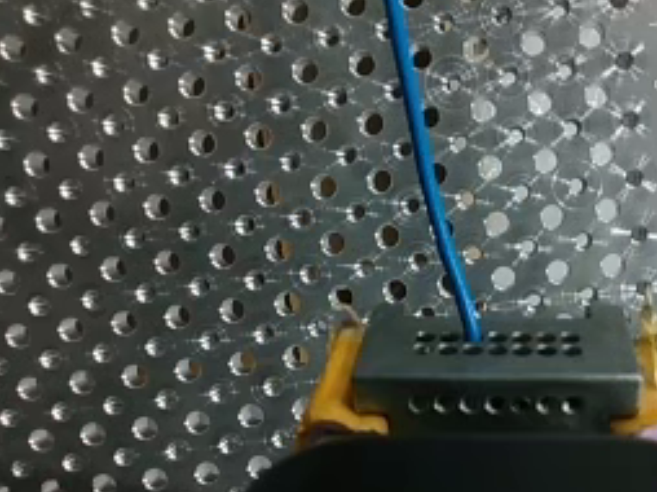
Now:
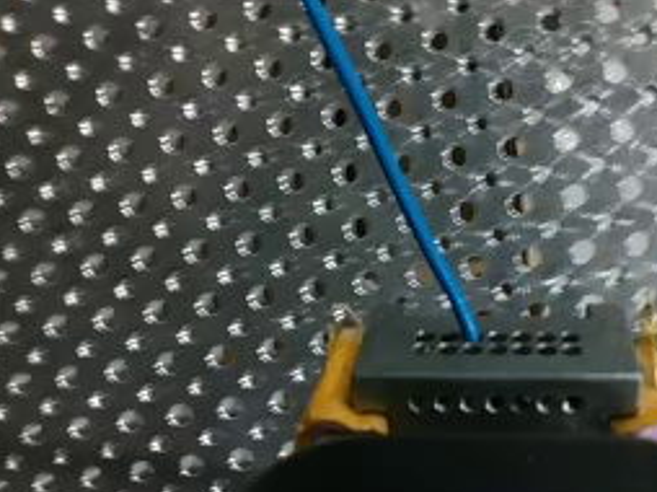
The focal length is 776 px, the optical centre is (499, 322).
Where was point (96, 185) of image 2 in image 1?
[65, 192]
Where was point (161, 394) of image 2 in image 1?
[125, 407]
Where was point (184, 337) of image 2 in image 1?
[150, 350]
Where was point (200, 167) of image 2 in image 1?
[173, 177]
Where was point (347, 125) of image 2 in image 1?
[324, 140]
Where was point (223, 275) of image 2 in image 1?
[193, 288]
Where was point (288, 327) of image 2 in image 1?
[259, 341]
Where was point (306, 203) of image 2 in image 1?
[281, 216]
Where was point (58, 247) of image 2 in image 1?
[21, 255]
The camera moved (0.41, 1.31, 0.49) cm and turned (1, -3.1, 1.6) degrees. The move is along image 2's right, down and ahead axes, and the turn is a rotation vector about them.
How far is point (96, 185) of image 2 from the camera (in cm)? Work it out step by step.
Same point in image 1: (65, 192)
Lens distortion: small
With the camera's turn undone = (65, 192) rotated by (-1, 3.1, -1.6) degrees = (116, 221)
Shift in y = 221 - 185 = 36 px
Pixels from centre = 221 - 322 = -101 px
Depth = (focal length * move down - pixels from centre * move ahead) / shift = (776 * 1.31 - (-101) * 0.49) / 36 = (1016.56 - (-49.49)) / 36 = 1066.05 / 36 = 29.6 cm
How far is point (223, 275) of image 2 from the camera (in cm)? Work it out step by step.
Same point in image 1: (193, 288)
Lens distortion: small
With the camera's turn undone = (193, 288) rotated by (-1, 3.1, -1.6) degrees = (240, 310)
Shift in y = 310 - 275 = 35 px
Pixels from centre = 310 - 322 = -12 px
Depth = (focal length * move down - pixels from centre * move ahead) / shift = (776 * 1.31 - (-12) * 0.49) / 35 = (1016.56 - (-5.88)) / 35 = 1022.44 / 35 = 29.2 cm
